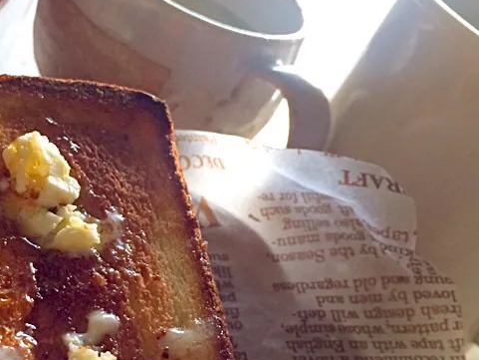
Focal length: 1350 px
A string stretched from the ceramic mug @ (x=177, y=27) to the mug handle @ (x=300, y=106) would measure 5.1 cm.
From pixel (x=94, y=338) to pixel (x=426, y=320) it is 12.9 cm.
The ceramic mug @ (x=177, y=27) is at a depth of 43.7 cm.
